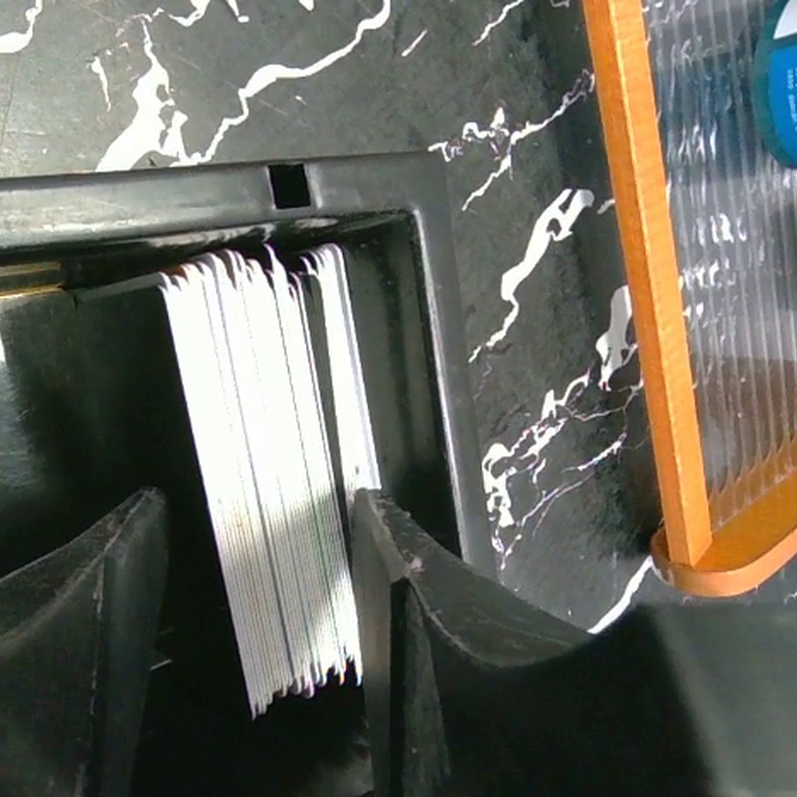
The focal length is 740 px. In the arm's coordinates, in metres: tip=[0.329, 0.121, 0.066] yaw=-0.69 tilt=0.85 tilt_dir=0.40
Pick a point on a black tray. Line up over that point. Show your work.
Black tray: pixel (84, 205)
Going straight down, the gripper lands at: (257, 503)
Gap right in the picture ≈ -0.038 m
Gap up in the picture ≈ 0.053 m
Picture right, in the arm's axes = (cos(yaw), sin(yaw)) = (cos(-0.69), sin(-0.69)) = (0.771, -0.637)
Picture up, in the arm's axes = (-sin(yaw), cos(yaw)) = (0.637, 0.771)
Move = gap right · picture right + gap up · picture up = -0.038 · (0.771, -0.637) + 0.053 · (0.637, 0.771) = (0.004, 0.065) m
New position = tip + move = (0.329, 0.121) + (0.004, 0.065) = (0.333, 0.186) m
Distance to move = √(0.004² + 0.065²) = 0.065 m
Lined up to begin with (within 0.02 m)? 0.065 ≥ 0.02, so no
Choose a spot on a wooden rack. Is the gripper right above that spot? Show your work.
Wooden rack: pixel (636, 256)
Going straight down, the gripper lands at: (257, 503)
Gap right in the picture ≈ 0.154 m
Gap up in the picture ≈ 0.056 m
Picture right, in the arm's axes = (cos(yaw), sin(yaw)) = (cos(-0.69), sin(-0.69)) = (0.771, -0.637)
Picture up, in the arm's axes = (-sin(yaw), cos(yaw)) = (0.637, 0.771)
Move = gap right · picture right + gap up · picture up = 0.154 · (0.771, -0.637) + 0.056 · (0.637, 0.771) = (0.154, -0.055) m
New position = tip + move = (0.329, 0.121) + (0.154, -0.055) = (0.483, 0.066) m
Distance to move = √(0.154² + (-0.055)²) = 0.164 m
Lined up (within 0.02 m)? 0.164 ≥ 0.02, so no
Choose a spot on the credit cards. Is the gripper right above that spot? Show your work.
Credit cards: pixel (256, 392)
Going straight down, the gripper lands at: (257, 503)
Gap right in the picture ≈ -0.007 m
Gap up in the picture ≈ 0.024 m
Picture right, in the arm's axes = (cos(yaw), sin(yaw)) = (cos(-0.69), sin(-0.69)) = (0.771, -0.637)
Picture up, in the arm's axes = (-sin(yaw), cos(yaw)) = (0.637, 0.771)
Move = gap right · picture right + gap up · picture up = -0.007 · (0.771, -0.637) + 0.024 · (0.637, 0.771) = (0.010, 0.023) m
New position = tip + move = (0.329, 0.121) + (0.010, 0.023) = (0.339, 0.144) m
Distance to move = √(0.010² + 0.023²) = 0.025 m
Lined up (within 0.02 m)? 0.025 ≥ 0.02, so no
